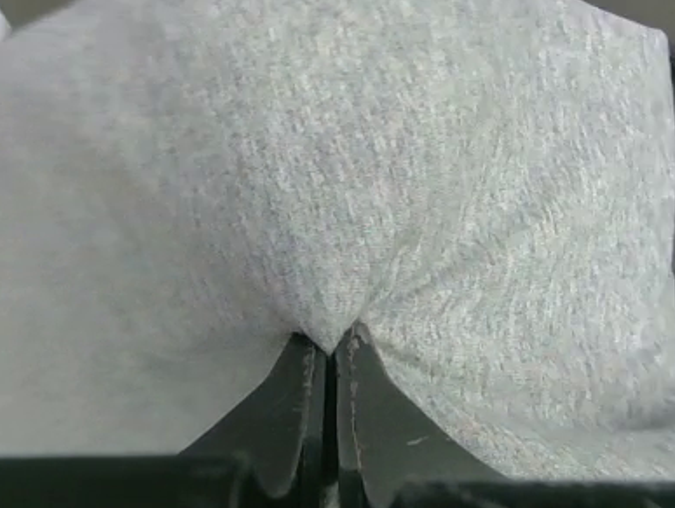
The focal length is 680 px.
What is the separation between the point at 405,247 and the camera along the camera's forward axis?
6.16 inches

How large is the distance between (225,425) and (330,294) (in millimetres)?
58

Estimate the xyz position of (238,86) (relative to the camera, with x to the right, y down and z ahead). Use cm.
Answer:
(-2.3, -3.9, 16.0)

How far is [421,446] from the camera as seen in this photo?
0.08 metres

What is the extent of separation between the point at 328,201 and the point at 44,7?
1.539 feet

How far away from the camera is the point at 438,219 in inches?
6.36

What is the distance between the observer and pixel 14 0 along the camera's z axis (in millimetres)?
521

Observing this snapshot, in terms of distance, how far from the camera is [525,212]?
0.17 m

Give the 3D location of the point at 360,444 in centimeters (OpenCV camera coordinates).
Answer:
(0.3, 2.3, 8.4)

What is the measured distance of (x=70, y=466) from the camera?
3.4cm

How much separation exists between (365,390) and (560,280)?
0.09 meters

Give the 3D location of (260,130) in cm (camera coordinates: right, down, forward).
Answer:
(-1.8, -2.9, 15.7)

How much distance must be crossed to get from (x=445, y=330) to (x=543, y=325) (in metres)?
0.03

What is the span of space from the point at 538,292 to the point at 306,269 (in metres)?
0.06

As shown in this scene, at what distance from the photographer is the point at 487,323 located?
0.16 meters

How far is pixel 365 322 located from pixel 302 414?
0.187 feet

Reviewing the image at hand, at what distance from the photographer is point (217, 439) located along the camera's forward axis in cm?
8.6

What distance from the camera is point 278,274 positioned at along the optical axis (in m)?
0.15
